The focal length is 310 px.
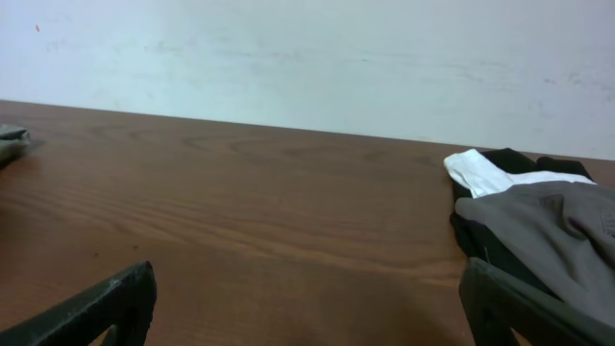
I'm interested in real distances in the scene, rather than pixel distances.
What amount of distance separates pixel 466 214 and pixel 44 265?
0.45 m

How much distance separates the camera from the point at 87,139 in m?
0.56

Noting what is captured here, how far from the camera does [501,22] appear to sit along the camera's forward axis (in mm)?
475

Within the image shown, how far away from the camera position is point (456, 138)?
1.890 feet

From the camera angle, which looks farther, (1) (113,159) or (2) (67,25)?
(2) (67,25)

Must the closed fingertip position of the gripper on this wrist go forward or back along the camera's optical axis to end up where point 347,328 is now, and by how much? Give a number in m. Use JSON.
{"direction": "forward", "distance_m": 0.168}

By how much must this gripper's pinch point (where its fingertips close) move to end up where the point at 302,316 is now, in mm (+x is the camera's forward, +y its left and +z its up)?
(176, 2, -91)

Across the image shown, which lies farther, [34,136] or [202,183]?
[34,136]

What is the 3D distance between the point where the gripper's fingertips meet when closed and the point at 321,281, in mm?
222

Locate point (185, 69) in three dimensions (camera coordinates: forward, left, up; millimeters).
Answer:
(612, 234, 201)

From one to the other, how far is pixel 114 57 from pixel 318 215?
0.55 metres

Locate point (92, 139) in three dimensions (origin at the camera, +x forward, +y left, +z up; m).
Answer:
(0.559, 0.383, 0.058)

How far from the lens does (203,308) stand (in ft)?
0.90

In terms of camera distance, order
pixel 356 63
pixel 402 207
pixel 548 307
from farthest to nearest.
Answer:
pixel 356 63
pixel 402 207
pixel 548 307

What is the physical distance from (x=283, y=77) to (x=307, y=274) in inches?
15.35

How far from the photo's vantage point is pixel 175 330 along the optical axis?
10.08 inches

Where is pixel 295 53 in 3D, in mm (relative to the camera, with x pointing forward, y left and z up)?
(556, 16, 211)

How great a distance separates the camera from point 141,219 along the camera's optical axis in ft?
1.23

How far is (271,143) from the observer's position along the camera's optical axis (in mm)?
568

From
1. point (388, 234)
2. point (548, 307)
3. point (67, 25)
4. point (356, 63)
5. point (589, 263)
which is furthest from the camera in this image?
point (67, 25)

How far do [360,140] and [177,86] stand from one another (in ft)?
1.26

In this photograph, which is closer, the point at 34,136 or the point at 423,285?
the point at 423,285

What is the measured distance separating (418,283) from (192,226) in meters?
0.26

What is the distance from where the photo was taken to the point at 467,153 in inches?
18.84

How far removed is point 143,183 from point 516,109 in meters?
0.61

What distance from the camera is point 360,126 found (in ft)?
1.97

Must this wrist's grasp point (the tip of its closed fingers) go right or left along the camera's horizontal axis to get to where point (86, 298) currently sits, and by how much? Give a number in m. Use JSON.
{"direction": "left", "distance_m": 0.049}
